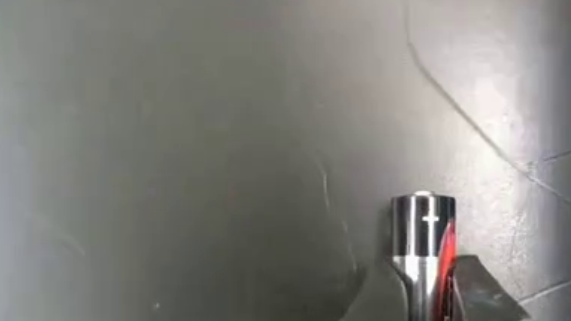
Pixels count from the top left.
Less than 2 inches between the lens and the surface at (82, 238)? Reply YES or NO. NO.
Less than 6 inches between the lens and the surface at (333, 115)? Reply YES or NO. YES.
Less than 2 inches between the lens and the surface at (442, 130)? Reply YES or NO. NO.
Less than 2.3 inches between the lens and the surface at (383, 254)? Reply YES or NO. NO.
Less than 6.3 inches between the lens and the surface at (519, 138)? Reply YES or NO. YES.
